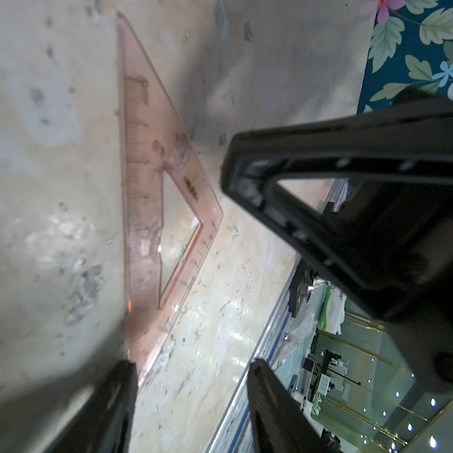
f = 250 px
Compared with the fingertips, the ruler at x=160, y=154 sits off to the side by 1.0 centimeters to the left.
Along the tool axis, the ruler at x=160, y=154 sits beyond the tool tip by 1.4 centimeters.
